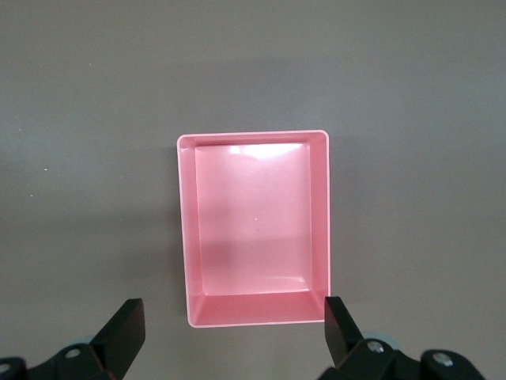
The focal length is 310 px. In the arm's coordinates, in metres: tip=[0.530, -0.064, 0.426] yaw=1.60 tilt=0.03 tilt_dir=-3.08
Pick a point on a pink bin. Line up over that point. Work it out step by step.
Pink bin: at (254, 188)
Going straight down, the gripper lands at: (247, 203)
Offset right in the picture ≈ 0.014 m
Offset up in the picture ≈ 0.030 m
Picture right, in the arm's axes = (cos(yaw), sin(yaw)) = (cos(1.60), sin(1.60)) = (-0.029, 1.000)
Picture up, in the arm's axes = (-sin(yaw), cos(yaw)) = (-1.000, -0.029)
Move = offset right × picture right + offset up × picture up = 0.014 × (-0.029, 1.000) + 0.030 × (-1.000, -0.029) = (-0.030, 0.013) m
New position = tip + move = (0.530, -0.064) + (-0.030, 0.013) = (0.500, -0.051) m
Distance to move = √((-0.030)² + 0.013²) = 0.033 m
Already lined up (within 0.02 m)? 0.033 ≥ 0.02, so no
